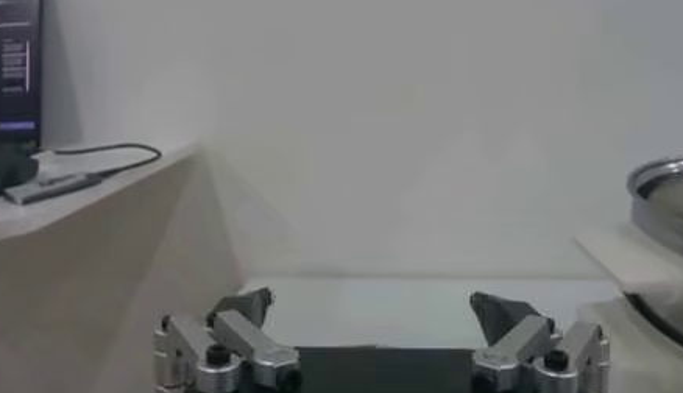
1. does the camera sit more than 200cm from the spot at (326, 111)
No
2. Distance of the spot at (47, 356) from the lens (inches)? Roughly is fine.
35in
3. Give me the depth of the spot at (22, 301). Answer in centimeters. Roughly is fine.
86cm
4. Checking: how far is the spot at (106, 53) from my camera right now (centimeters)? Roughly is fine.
74cm
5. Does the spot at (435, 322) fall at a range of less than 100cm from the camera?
Yes
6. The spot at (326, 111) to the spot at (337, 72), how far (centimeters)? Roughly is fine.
5cm
